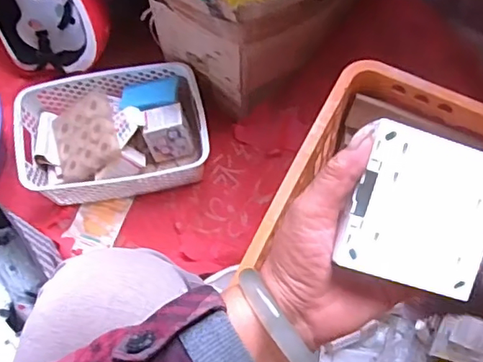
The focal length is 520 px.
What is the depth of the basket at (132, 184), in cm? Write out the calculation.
Endpoints: (13, 149), (206, 120)
Actual span: about 32.6 cm
Span in the image = sqrt((206 - 13)^2 + (149 - 120)^2) = 195 px
Depth = focal length * actual span / span in the image = 520 * 32.6 / 195 = 86.9 cm
